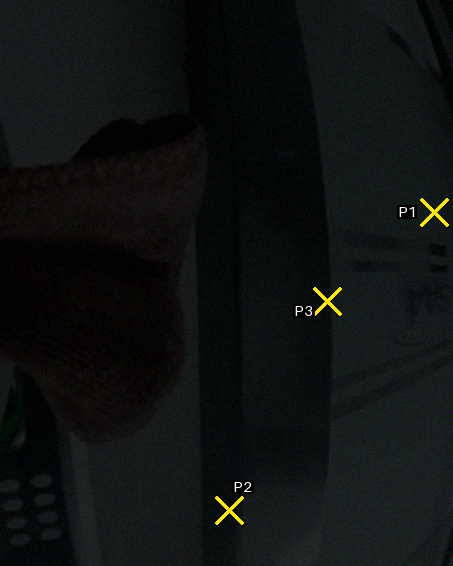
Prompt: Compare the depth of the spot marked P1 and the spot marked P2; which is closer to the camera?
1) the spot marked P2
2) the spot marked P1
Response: 1)

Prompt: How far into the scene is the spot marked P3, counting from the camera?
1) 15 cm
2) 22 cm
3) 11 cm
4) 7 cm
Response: 2)

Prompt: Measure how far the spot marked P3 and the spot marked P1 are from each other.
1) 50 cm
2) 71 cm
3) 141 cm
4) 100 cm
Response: 1)

